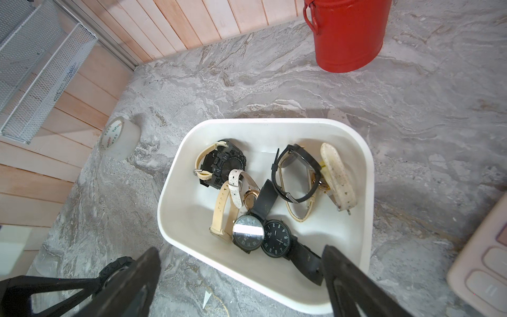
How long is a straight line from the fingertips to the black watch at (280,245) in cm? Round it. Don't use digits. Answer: thirteen centimetres
